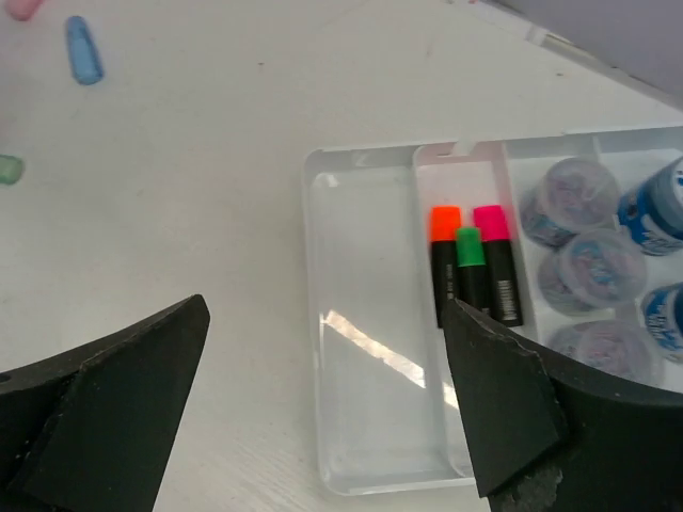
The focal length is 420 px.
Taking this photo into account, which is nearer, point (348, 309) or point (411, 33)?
point (348, 309)

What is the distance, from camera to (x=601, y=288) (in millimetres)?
307

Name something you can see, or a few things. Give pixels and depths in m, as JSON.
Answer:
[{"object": "white tray", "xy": [368, 352], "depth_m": 0.350}]

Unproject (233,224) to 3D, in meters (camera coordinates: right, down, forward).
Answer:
(-0.100, -0.035, 0.386)

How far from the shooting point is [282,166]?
0.40 m

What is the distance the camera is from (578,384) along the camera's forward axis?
7.5 cm

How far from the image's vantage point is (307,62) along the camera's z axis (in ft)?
1.41

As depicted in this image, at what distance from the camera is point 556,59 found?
423mm

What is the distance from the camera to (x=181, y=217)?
1.279ft

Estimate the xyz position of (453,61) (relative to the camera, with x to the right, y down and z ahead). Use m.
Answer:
(0.114, -0.206, 0.426)

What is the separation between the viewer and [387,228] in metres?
0.38

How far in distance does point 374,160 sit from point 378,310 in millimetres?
134

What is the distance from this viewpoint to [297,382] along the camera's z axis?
347 millimetres

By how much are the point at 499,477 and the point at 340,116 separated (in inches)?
14.62

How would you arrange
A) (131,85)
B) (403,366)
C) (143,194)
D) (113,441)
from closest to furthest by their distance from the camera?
(113,441), (403,366), (143,194), (131,85)

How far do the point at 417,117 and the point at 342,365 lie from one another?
0.811 ft

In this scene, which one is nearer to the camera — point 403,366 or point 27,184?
point 403,366

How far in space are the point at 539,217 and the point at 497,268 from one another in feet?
0.17
